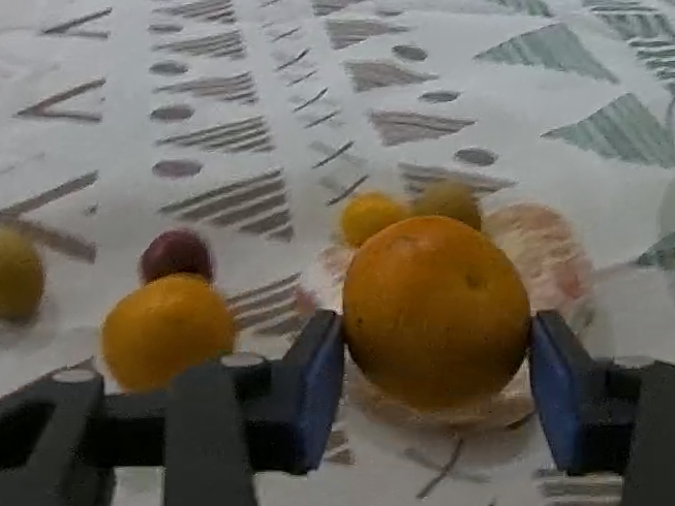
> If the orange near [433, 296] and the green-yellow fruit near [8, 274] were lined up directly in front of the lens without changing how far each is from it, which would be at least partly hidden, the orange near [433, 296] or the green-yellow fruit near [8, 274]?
the green-yellow fruit
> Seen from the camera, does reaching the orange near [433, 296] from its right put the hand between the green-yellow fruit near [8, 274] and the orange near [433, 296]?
no
